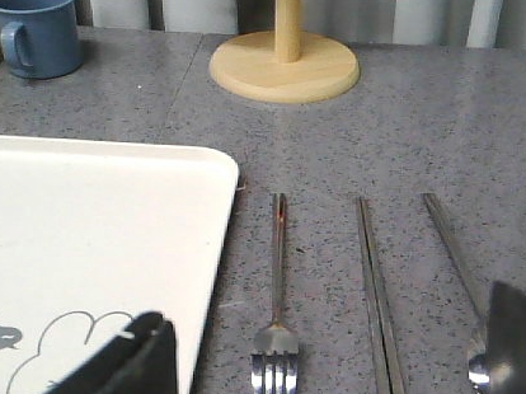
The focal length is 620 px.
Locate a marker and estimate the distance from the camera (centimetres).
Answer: I don't see a marker.
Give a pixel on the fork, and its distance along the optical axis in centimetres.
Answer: column 276, row 314, 35.8 centimeters
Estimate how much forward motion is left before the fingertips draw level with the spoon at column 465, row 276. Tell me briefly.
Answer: Around 25.0 centimeters to go.
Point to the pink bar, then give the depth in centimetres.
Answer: I don't see any pink bar in this image.
